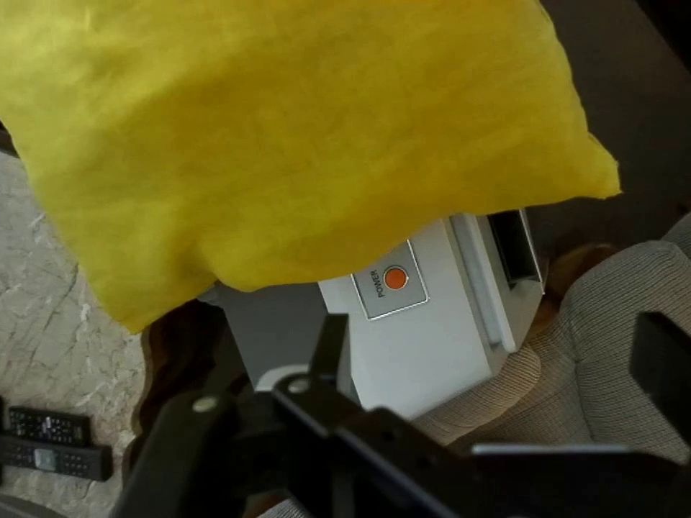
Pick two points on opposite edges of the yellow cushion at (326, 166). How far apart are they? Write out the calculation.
Actual size ≈ 36.5 cm
Edge pixels: (24, 166), (617, 166)
Size in the image = 617 − 24 = 593 px
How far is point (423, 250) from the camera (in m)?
0.379
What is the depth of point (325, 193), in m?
0.261
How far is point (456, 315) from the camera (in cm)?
38.5
